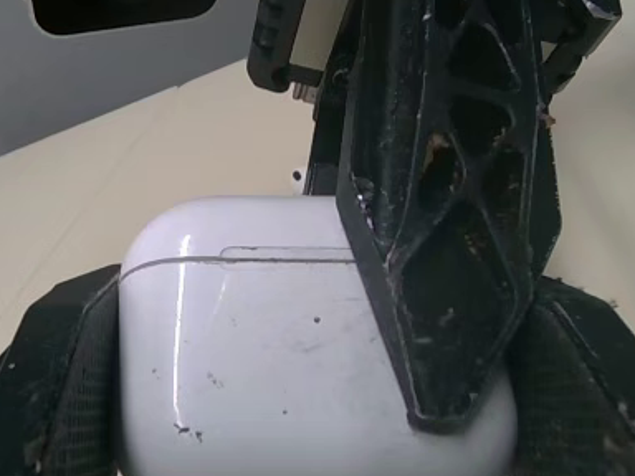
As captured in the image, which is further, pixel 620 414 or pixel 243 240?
pixel 243 240

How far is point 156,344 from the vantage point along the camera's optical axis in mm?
78

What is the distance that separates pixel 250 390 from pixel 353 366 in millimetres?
12

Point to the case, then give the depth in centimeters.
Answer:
[253,366], 7.6 centimeters

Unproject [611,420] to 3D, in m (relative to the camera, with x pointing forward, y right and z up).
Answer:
(0.066, 0.028, -0.018)

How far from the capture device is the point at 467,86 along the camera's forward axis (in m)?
0.084

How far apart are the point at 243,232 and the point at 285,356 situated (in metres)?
0.019

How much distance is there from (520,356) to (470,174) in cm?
2.3

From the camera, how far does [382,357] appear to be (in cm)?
7.8

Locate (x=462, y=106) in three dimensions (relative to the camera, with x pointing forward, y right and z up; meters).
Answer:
(0.084, 0.018, 0.016)

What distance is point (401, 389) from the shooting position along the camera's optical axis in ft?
0.249

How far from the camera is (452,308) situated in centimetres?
7.5

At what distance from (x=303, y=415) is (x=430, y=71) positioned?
4.4cm

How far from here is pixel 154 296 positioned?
0.082 meters

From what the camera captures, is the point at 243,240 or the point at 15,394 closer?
the point at 15,394

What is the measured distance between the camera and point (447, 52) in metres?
0.086

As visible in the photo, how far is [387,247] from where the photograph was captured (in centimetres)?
7.8
